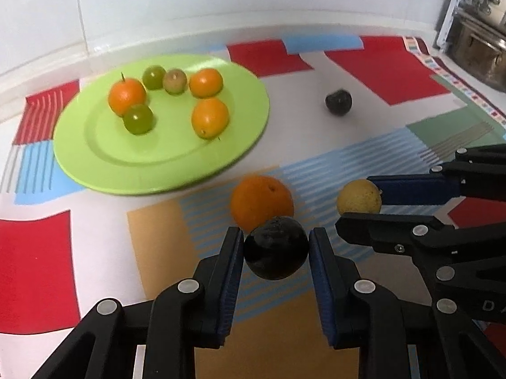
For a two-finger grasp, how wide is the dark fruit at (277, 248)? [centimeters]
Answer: roughly 3.0 centimeters
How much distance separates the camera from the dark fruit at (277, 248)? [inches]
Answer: roughly 4.5 inches
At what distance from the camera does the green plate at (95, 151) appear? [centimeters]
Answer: roughly 20.9 centimeters
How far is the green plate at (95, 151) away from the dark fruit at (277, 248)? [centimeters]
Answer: roughly 19.4 centimeters
